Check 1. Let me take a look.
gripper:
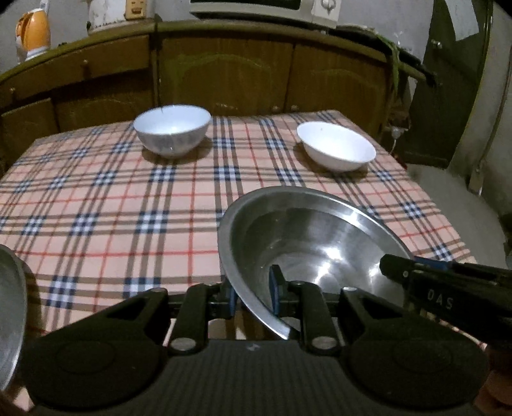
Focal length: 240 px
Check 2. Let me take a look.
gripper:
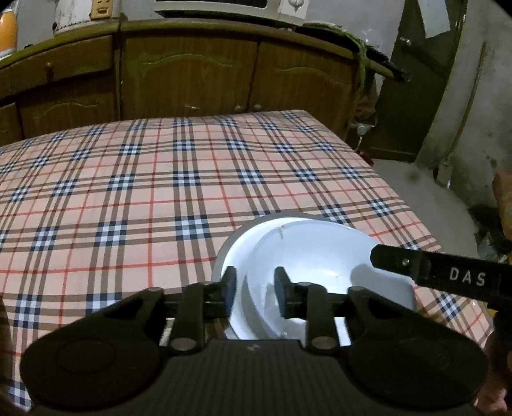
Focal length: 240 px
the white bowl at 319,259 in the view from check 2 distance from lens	7.8 inches.
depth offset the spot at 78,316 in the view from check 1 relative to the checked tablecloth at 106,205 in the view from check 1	-4.5 inches.
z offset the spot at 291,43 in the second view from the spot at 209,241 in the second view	11.4 inches.
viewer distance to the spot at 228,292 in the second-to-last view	4.2 inches.
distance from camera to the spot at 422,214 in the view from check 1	13.6 inches.
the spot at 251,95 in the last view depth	25.8 inches.
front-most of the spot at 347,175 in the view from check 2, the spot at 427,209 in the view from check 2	The spot at 347,175 in the view from check 2.
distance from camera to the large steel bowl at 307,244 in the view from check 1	8.5 inches.
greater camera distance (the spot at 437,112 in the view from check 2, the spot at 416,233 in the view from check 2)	The spot at 437,112 in the view from check 2.
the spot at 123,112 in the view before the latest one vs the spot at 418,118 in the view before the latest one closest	The spot at 123,112 in the view before the latest one.
